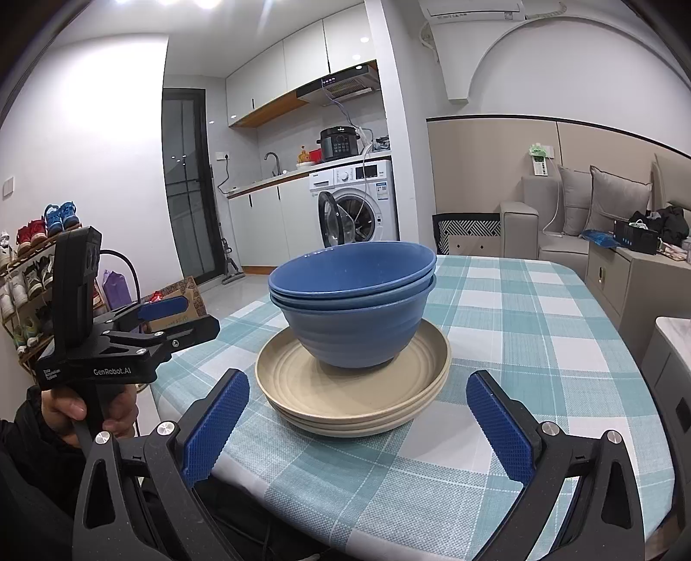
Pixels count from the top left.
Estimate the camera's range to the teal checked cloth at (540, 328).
0.31 metres
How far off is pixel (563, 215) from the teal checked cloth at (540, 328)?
1.60 metres
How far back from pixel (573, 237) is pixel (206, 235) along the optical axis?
1.12 metres
